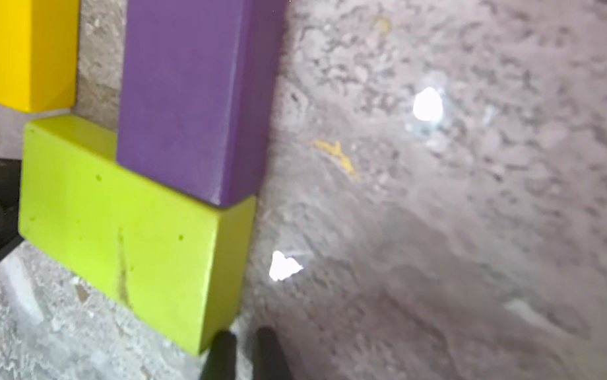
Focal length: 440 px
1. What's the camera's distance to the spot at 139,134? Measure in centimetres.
~8.6 cm
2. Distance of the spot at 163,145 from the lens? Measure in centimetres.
~8.4 cm
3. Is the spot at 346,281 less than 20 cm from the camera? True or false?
true
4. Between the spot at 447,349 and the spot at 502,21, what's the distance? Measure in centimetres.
~5.3 cm
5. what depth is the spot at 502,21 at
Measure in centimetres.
~7.0 cm
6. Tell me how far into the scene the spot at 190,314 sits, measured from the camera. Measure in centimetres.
~9.2 cm
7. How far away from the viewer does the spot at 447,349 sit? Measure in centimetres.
~8.8 cm
